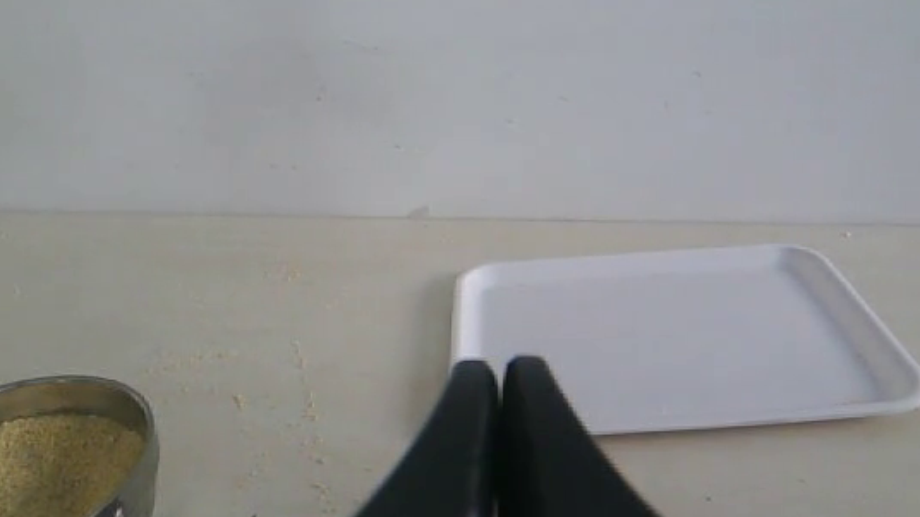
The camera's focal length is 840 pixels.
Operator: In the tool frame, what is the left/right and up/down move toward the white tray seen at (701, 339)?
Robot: Aligning the claw with the white tray seen at (701, 339) in gripper coordinates takes 12.8 cm to the right and 20.0 cm down.
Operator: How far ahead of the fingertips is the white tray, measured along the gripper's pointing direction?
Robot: Counting only the direction the gripper points, the white tray is ahead of the jaw tips by 36.5 cm.
